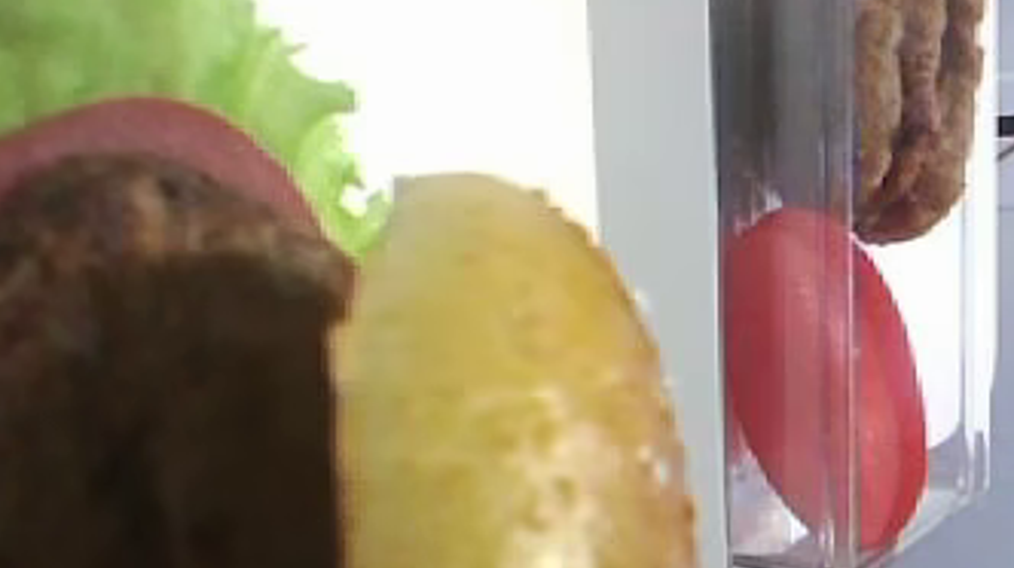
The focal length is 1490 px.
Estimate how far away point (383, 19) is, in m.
0.241
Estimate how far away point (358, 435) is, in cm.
10.4
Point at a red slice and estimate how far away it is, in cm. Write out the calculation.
Pixel: (798, 352)
Edge pixels: (783, 213), (861, 552)
Apparent size = √((861 − 783)² + (552 − 213)²) = 348 px
Actual size ≈ 7.5 cm
Depth = focal length × actual size ÷ apparent size = 1490 × 7.5 ÷ 348 = 32.1 cm
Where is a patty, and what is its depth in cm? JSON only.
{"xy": [71, 545], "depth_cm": 12.8}
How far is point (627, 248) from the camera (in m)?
0.308
